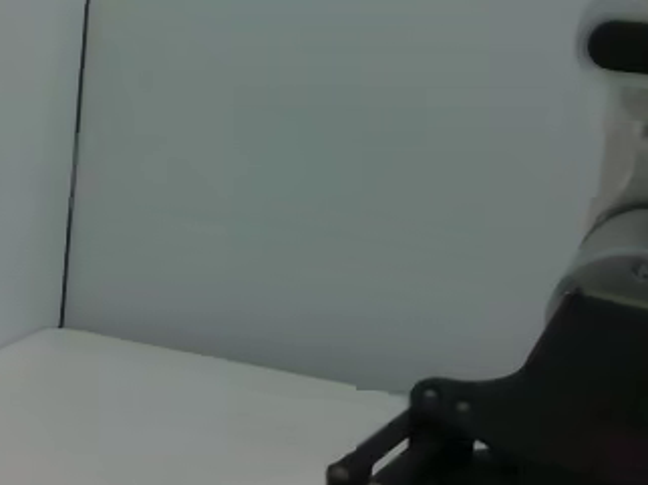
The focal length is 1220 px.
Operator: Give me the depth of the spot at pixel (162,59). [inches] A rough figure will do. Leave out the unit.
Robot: 36
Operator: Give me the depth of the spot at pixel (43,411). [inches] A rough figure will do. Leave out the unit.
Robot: 30
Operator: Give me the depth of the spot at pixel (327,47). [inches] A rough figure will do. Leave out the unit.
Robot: 35
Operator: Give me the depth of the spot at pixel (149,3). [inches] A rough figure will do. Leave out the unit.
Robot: 36
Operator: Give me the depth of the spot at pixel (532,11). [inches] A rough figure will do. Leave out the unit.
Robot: 34
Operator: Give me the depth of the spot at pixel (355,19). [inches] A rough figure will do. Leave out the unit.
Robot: 35
